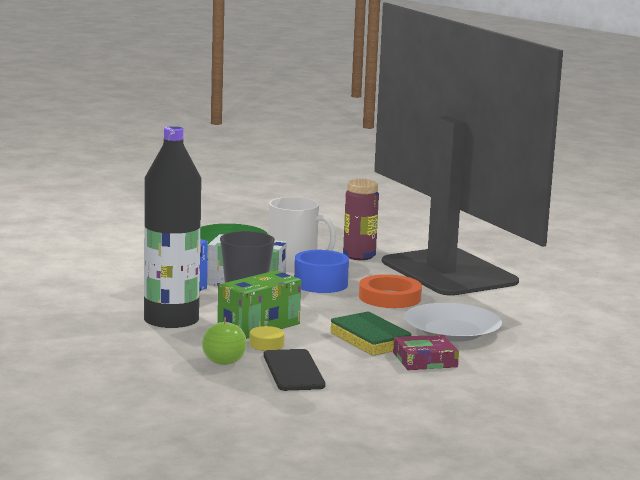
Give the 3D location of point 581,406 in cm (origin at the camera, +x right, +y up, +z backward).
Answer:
(37.0, -23.6, -216.8)

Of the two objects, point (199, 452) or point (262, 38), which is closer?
point (199, 452)

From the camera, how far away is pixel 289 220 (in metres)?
2.672

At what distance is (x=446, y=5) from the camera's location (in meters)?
5.933

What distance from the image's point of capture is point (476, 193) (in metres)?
2.625

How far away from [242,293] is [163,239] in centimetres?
14.9

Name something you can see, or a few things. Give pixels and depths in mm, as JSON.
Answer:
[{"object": "box", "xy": [425, 352], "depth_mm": 2273}, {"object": "mug", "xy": [297, 226], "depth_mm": 2675}]

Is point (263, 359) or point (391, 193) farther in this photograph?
point (391, 193)

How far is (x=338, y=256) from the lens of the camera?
265.3 centimetres

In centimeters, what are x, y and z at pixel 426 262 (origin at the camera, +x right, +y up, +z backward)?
(19.1, -4.0, -275.1)

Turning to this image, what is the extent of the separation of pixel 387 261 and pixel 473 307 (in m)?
0.293

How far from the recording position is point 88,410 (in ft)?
6.846

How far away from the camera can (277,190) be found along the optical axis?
3.224 meters

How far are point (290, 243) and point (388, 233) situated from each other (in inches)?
12.82

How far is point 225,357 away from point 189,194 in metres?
0.275

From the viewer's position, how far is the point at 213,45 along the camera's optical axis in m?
3.744

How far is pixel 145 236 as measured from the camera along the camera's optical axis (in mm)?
2390
